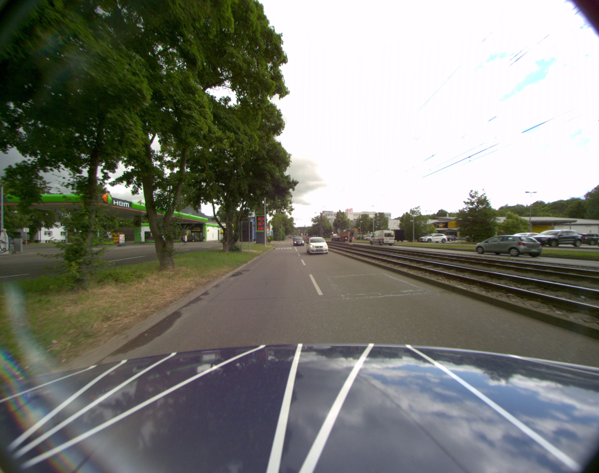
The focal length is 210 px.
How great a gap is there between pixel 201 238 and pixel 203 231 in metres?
1.77

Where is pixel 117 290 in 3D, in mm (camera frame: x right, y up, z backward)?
(-4812, -1358, -5538)

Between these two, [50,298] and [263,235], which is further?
[263,235]

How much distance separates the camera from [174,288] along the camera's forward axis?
631 cm

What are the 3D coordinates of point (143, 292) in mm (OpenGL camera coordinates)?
(-4210, -1437, -5633)

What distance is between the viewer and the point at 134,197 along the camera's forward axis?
9356 mm

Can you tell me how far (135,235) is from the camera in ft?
108

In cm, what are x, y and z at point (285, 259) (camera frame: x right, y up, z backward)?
(-111, -155, -1563)

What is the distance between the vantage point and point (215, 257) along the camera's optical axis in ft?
41.6

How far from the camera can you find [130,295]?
527 cm

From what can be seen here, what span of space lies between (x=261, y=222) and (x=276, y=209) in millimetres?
3307

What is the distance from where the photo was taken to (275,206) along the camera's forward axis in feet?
107

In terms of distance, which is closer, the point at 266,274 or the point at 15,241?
the point at 266,274

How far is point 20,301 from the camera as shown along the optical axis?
4.29 m

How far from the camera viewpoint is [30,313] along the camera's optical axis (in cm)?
375

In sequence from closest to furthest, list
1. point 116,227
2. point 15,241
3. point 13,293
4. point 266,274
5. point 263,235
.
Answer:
point 13,293
point 266,274
point 15,241
point 263,235
point 116,227

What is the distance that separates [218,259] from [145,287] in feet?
19.4

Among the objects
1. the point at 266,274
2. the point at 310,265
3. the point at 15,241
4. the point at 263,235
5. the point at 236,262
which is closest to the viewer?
the point at 266,274

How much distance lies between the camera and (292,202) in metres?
32.5

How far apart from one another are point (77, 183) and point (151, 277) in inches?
135

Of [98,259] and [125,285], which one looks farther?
[125,285]

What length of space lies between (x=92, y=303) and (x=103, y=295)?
509 mm

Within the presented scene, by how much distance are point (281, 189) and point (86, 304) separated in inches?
535
